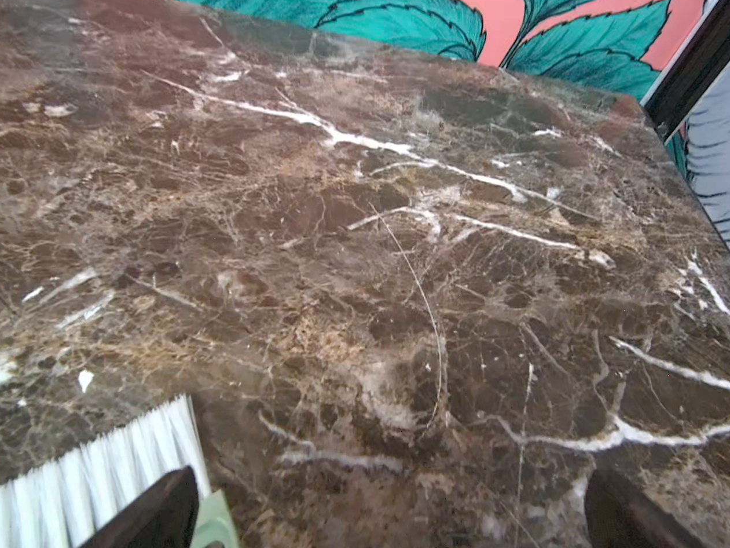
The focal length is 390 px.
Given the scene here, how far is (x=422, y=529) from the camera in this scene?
14.5cm

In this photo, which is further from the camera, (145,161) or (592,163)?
(592,163)

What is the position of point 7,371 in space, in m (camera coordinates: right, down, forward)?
(-0.139, 0.035, 0.162)

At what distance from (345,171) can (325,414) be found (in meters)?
0.15

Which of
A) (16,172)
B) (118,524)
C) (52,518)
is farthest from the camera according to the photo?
(16,172)

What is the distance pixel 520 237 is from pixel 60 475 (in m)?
0.24

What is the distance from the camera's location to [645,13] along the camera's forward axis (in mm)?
357

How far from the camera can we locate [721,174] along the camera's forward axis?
1.135ft

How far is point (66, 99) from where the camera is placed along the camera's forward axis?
25.9cm

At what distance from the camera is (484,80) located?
348 millimetres

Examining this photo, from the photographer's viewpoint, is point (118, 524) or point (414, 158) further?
point (414, 158)

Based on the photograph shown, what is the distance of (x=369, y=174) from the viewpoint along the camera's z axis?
0.25 meters

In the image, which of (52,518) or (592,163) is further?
(592,163)

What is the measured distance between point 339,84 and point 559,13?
237 millimetres

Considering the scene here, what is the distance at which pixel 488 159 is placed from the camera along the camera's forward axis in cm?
28.1

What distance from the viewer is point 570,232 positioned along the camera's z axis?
9.73 inches

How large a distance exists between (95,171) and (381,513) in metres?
0.22

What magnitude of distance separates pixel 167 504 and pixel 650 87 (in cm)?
52.8

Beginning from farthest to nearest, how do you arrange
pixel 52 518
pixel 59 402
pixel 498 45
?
pixel 498 45 → pixel 59 402 → pixel 52 518

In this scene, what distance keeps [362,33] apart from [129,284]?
13.05 inches

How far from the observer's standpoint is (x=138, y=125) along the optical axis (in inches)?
9.96

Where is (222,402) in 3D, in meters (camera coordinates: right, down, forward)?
(-0.057, 0.049, 0.163)

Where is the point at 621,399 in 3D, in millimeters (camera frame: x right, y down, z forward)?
(126, 57, 184)
